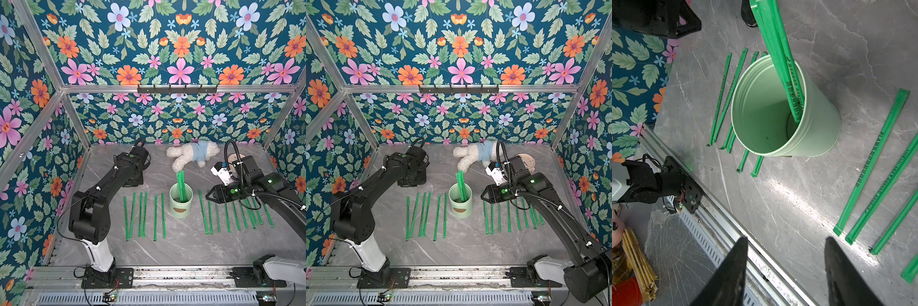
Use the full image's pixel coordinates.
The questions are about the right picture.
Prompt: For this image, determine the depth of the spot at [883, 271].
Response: 9.7 inches

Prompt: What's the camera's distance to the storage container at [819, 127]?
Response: 8.0 inches

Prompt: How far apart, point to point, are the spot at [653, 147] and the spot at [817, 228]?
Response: 24.7 inches

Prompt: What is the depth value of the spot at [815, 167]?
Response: 12.3 inches

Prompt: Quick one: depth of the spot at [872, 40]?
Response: 10.3 inches

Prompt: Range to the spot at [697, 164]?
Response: 20.1 inches

